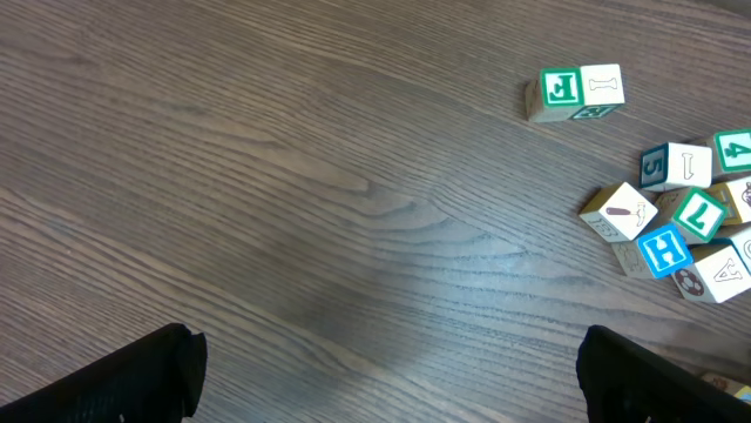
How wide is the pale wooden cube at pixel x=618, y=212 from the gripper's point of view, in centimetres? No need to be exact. It's about 4 centimetres across.
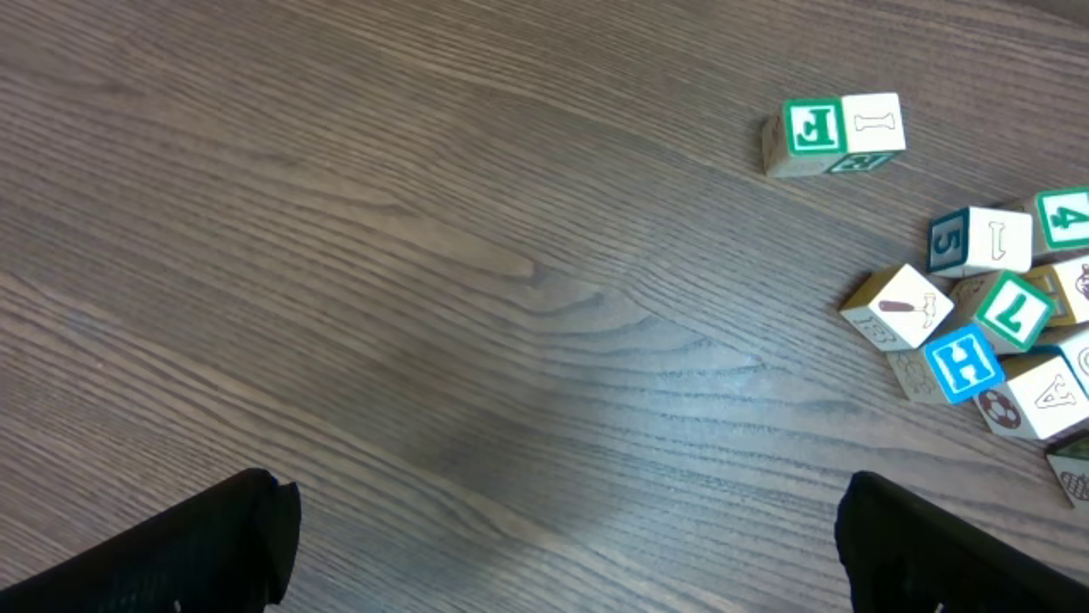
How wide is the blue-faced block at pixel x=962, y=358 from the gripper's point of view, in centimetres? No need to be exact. It's about 3 centimetres across.
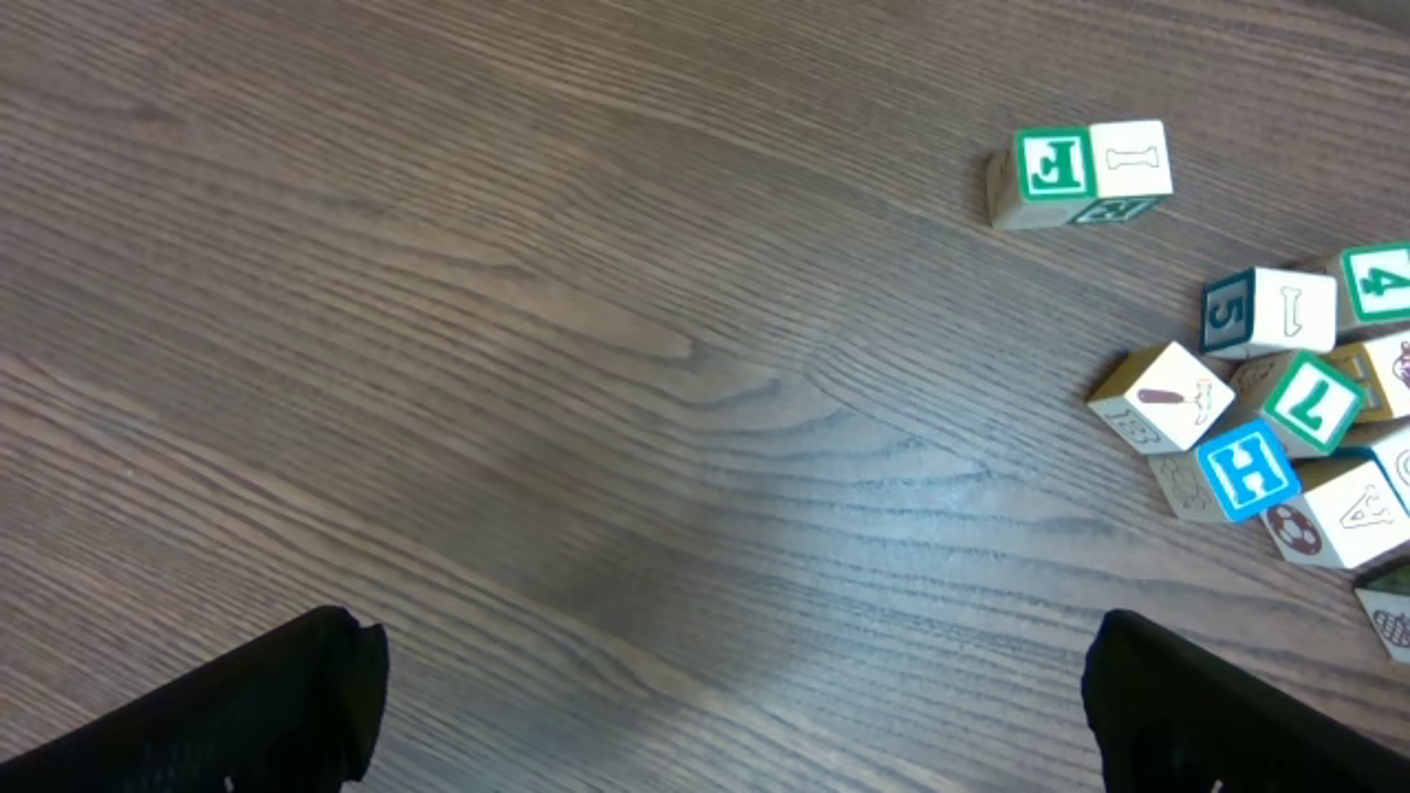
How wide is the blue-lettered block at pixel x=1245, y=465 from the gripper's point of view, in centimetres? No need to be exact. It's about 3 centimetres across.
